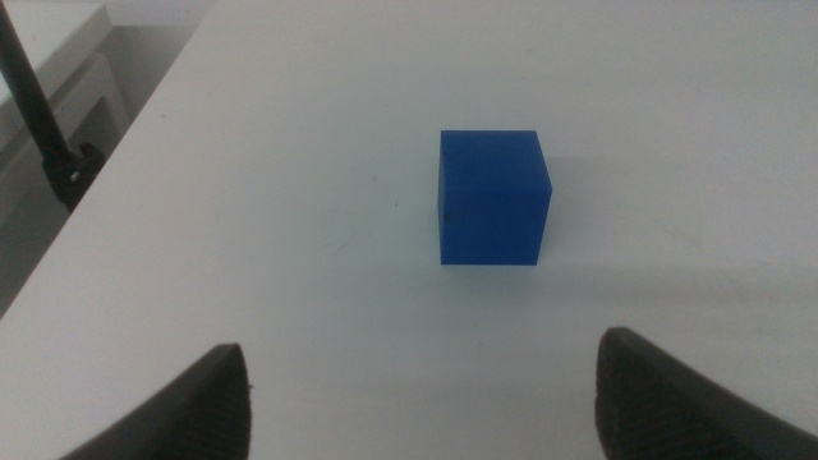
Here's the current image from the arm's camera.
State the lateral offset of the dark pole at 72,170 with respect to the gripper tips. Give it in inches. left 10 inches
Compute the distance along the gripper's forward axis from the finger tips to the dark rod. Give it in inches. 13 inches
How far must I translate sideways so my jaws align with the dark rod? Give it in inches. left 11 inches
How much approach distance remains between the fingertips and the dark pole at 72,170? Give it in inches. 13 inches
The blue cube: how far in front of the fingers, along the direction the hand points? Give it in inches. 6 inches
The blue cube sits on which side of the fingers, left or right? right
